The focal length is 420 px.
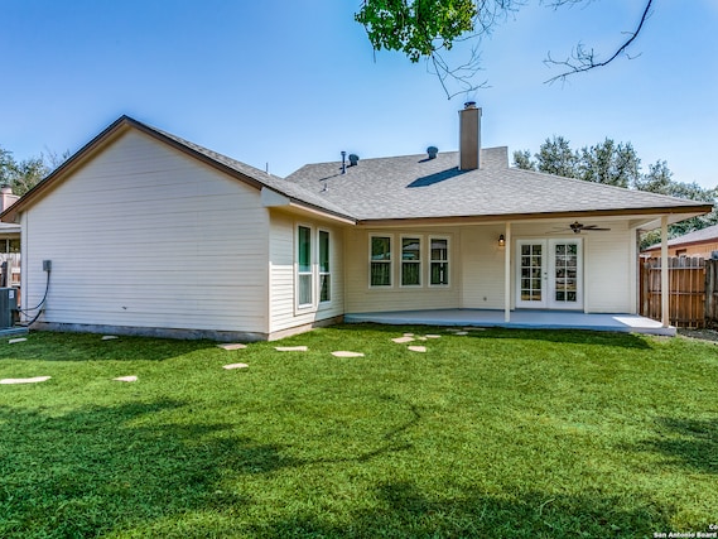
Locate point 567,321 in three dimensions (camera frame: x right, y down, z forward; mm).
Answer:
(4361, 1086, 8866)

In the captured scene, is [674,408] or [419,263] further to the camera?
[419,263]

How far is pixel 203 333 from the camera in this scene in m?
7.52

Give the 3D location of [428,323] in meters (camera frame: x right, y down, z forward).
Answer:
(1.51, 1.18, 9.21)

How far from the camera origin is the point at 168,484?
240 centimetres

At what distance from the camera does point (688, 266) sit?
32.1 feet

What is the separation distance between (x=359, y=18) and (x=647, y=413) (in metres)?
4.28

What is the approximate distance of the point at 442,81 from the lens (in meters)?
3.79

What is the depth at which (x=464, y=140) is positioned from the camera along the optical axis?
1253 centimetres

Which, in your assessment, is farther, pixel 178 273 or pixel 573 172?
pixel 573 172

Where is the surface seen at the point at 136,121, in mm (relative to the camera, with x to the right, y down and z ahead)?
(-4023, -2672, 7650)

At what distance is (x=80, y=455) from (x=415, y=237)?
29.4 feet

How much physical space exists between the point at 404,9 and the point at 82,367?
548 cm

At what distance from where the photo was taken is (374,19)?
3.64m

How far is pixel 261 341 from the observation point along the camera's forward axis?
711cm

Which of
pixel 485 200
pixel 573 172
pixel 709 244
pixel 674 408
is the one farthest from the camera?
pixel 573 172

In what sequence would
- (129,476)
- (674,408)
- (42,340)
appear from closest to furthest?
(129,476), (674,408), (42,340)

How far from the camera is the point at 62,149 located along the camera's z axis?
31.0m

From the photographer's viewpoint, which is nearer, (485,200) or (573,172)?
(485,200)

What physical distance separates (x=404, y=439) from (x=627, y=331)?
271 inches

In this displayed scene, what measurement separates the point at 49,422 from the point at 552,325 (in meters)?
8.14

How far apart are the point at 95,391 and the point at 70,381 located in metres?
0.65

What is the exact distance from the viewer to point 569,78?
11.6 feet
